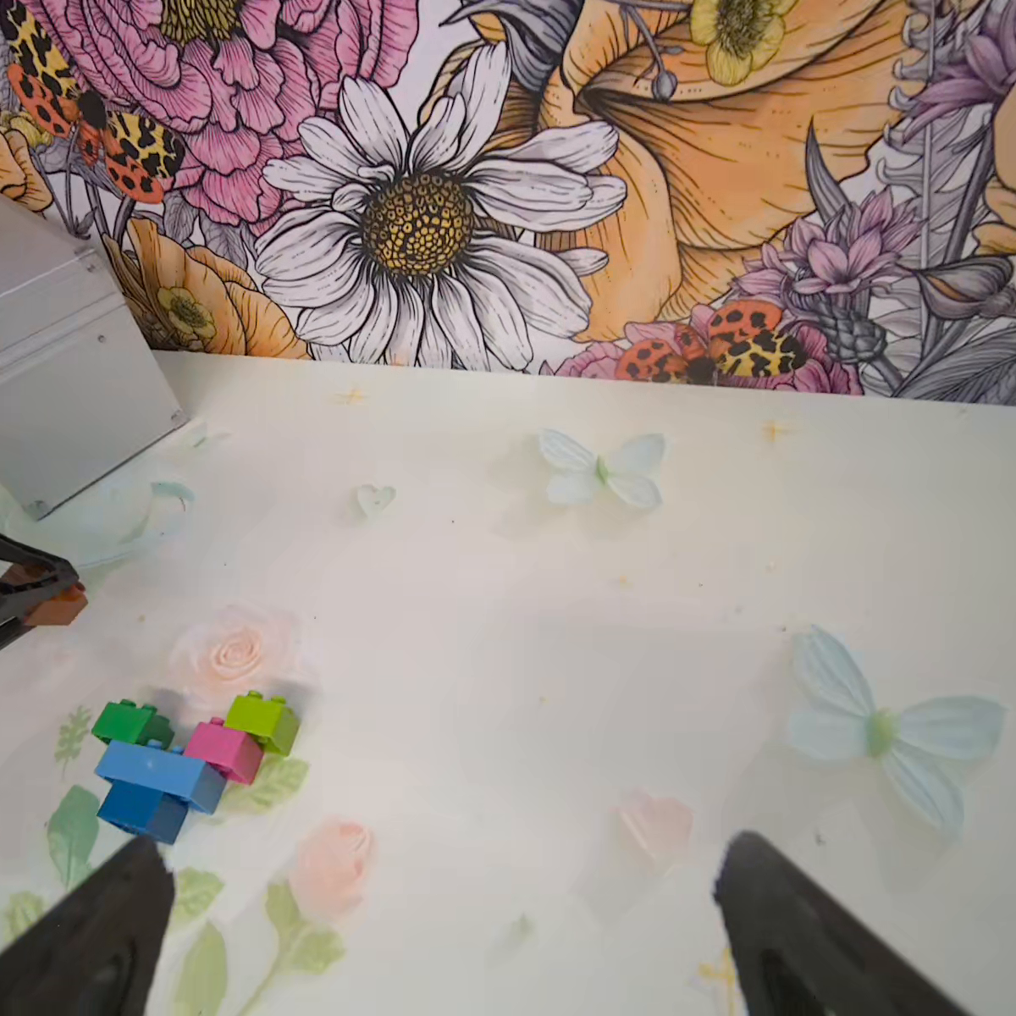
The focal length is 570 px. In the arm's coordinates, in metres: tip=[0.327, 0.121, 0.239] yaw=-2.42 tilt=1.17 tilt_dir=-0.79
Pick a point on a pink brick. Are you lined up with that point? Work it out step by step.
Pink brick: pixel (226, 748)
Where the gripper would land if it went straight down: (501, 978)
Offset right in the picture ≈ -0.148 m
Offset up in the picture ≈ 0.095 m
Picture right, in the arm's axes = (cos(yaw), sin(yaw)) = (cos(-2.42), sin(-2.42)) = (-0.751, -0.661)
Picture up, in the arm's axes = (-sin(yaw), cos(yaw)) = (0.661, -0.751)
Move = offset right × picture right + offset up × picture up = -0.148 × (-0.751, -0.661) + 0.095 × (0.661, -0.751) = (0.174, 0.026) m
New position = tip + move = (0.327, 0.121) + (0.174, 0.026) = (0.501, 0.147) m
Distance to move = √(0.174² + 0.026²) = 0.176 m
Lined up (within 0.02 m)? 0.176 ≥ 0.02, so no
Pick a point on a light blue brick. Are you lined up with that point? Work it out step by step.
Light blue brick: pixel (160, 770)
Where the gripper would land if it went straight down: (501, 978)
Offset right in the picture ≈ -0.183 m
Offset up in the picture ≈ 0.084 m
Picture right, in the arm's axes = (cos(yaw), sin(yaw)) = (cos(-2.42), sin(-2.42)) = (-0.751, -0.661)
Picture up, in the arm's axes = (-sin(yaw), cos(yaw)) = (0.661, -0.751)
Move = offset right × picture right + offset up × picture up = -0.183 × (-0.751, -0.661) + 0.084 × (0.661, -0.751) = (0.193, 0.058) m
New position = tip + move = (0.327, 0.121) + (0.193, 0.058) = (0.520, 0.179) m
Distance to move = √(0.193² + 0.058²) = 0.202 m
Lined up (within 0.02 m)? 0.202 ≥ 0.02, so no
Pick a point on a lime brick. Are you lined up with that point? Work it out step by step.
Lime brick: pixel (264, 716)
Where the gripper would land if it went straight down: (501, 978)
Offset right in the picture ≈ -0.130 m
Offset up in the picture ≈ 0.112 m
Picture right, in the arm's axes = (cos(yaw), sin(yaw)) = (cos(-2.42), sin(-2.42)) = (-0.751, -0.661)
Picture up, in the arm's axes = (-sin(yaw), cos(yaw)) = (0.661, -0.751)
Move = offset right × picture right + offset up × picture up = -0.130 × (-0.751, -0.661) + 0.112 × (0.661, -0.751) = (0.172, 0.002) m
New position = tip + move = (0.327, 0.121) + (0.172, 0.002) = (0.499, 0.123) m
Distance to move = √(0.172² + 0.002²) = 0.172 m
Lined up (within 0.02 m)? 0.172 ≥ 0.02, so no
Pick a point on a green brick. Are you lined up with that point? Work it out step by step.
Green brick: pixel (128, 723)
Where the gripper would land if it went straight down: (501, 978)
Offset right in the picture ≈ -0.214 m
Offset up in the picture ≈ 0.111 m
Picture right, in the arm's axes = (cos(yaw), sin(yaw)) = (cos(-2.42), sin(-2.42)) = (-0.751, -0.661)
Picture up, in the arm's axes = (-sin(yaw), cos(yaw)) = (0.661, -0.751)
Move = offset right × picture right + offset up × picture up = -0.214 × (-0.751, -0.661) + 0.111 × (0.661, -0.751) = (0.234, 0.058) m
New position = tip + move = (0.327, 0.121) + (0.234, 0.058) = (0.561, 0.179) m
Distance to move = √(0.234² + 0.058²) = 0.241 m
Lined up (within 0.02 m)? 0.241 ≥ 0.02, so no
